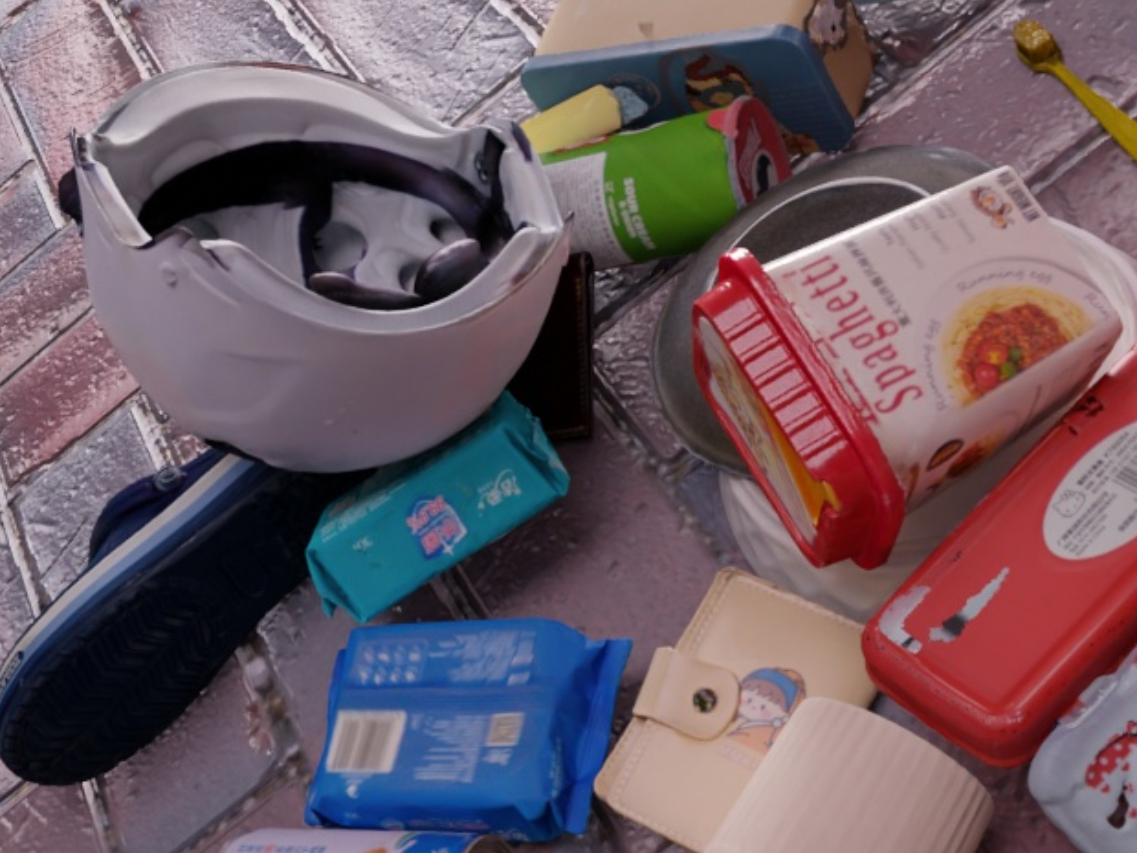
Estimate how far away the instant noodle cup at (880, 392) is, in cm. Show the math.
Opposite edges: (750, 476), (1059, 227)
Real size ≈ 14.7 cm
Size in pixels = √((1059 - 750)² + (476 - 227)²) = 397 px
Focal length ≈ 1680 px
Depth = focal length × real size / size in pixels = 1680 × 14.7 / 397 = 62.2 cm
